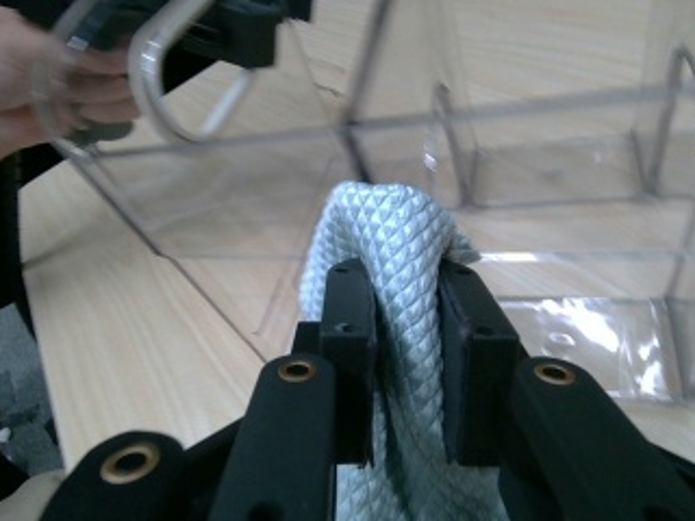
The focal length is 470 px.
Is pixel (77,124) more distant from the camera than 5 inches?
Yes
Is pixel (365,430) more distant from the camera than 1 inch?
Yes
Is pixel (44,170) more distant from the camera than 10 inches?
Yes
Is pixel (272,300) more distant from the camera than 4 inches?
Yes
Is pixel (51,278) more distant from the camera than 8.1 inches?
Yes
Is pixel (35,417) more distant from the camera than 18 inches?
Yes
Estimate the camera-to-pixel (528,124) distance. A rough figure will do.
Somewhere near 11 inches.
